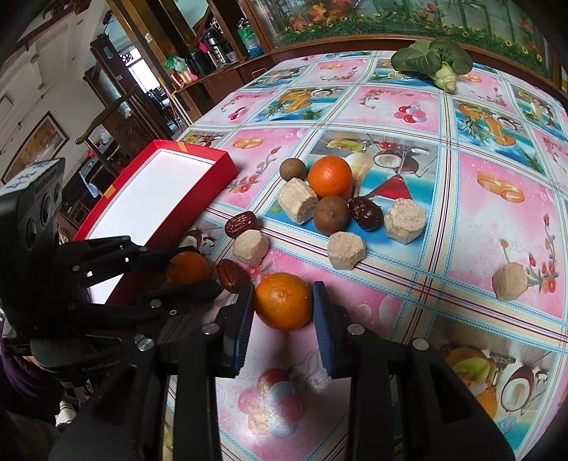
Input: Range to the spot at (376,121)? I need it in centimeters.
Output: About 20.4 cm from the camera.
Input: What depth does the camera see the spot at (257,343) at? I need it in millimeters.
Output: Its depth is about 122 mm.
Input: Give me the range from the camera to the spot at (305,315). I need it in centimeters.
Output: The camera is 10.6 cm from the spot at (305,315).
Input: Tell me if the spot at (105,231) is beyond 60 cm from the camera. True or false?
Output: false
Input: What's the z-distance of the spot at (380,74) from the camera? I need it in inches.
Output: I'd say 11.3 in.
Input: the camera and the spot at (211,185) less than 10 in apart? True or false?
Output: true
